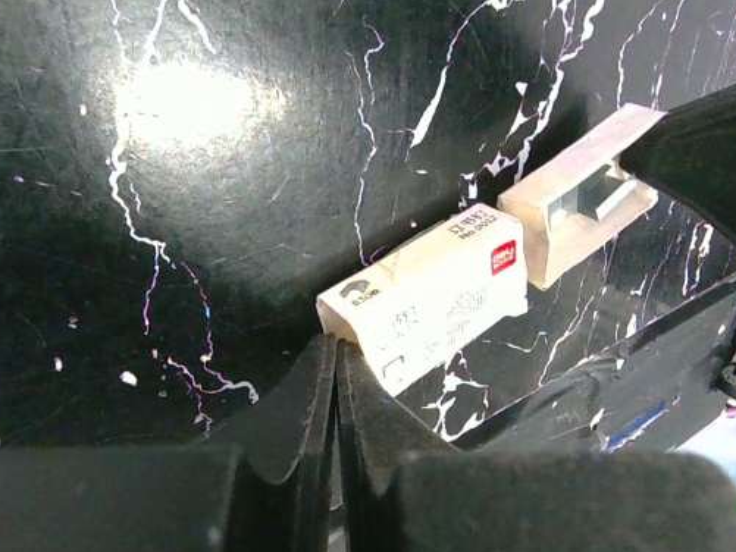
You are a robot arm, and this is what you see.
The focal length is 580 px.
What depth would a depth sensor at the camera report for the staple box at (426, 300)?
roughly 138 mm
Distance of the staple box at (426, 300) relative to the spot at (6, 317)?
roughly 88 mm
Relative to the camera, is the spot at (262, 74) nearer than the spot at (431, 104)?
yes
